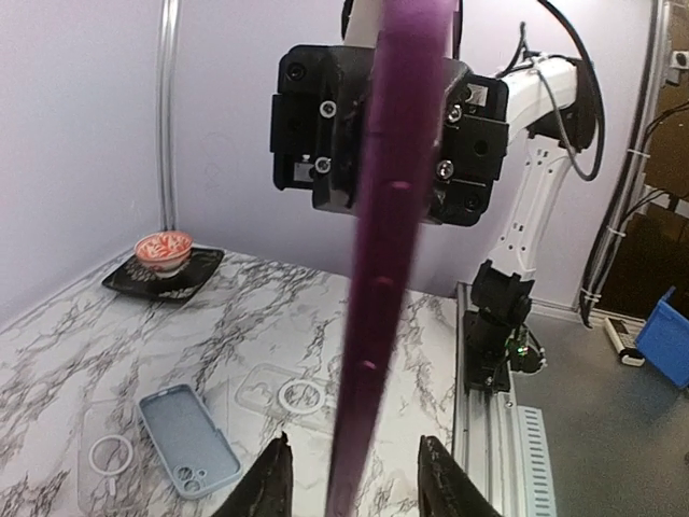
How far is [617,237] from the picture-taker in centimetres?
59.1

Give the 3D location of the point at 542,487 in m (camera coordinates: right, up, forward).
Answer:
(0.219, -0.254, 0.325)

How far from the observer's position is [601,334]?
24.23 inches

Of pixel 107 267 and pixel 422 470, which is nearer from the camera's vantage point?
pixel 422 470

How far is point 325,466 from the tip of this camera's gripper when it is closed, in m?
0.298

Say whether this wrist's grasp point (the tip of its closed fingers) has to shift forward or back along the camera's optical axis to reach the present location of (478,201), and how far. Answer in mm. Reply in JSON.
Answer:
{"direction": "forward", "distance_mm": 59}

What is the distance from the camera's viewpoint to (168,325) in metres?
0.515

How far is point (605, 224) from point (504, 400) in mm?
428

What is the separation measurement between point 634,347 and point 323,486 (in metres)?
0.627

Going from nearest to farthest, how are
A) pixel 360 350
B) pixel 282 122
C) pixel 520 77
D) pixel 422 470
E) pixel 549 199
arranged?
1. pixel 360 350
2. pixel 422 470
3. pixel 282 122
4. pixel 520 77
5. pixel 549 199

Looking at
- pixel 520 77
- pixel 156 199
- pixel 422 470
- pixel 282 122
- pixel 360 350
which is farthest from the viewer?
pixel 156 199

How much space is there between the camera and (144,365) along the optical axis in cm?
43.1

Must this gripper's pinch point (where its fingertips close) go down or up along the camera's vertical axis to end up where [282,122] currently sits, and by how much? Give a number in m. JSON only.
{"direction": "up", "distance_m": 0.116}

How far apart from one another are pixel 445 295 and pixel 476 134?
654 mm

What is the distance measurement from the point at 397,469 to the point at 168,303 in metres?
0.451

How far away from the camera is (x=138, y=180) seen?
2.421 feet

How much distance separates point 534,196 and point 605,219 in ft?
1.060

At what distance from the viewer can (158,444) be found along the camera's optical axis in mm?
330

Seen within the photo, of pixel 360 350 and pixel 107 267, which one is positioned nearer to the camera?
pixel 360 350

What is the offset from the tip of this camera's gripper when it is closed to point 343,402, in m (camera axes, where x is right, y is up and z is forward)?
(-0.002, 0.031, -0.036)

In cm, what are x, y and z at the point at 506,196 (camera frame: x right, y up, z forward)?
(29.9, 13.4, 64.9)

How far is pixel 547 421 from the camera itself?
0.418 meters

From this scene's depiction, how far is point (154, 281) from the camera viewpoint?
60.3cm

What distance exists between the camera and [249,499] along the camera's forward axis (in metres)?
0.063

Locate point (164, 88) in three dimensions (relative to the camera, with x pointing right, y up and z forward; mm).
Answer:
(-443, 419, 714)

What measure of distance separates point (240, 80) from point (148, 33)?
26.1 cm
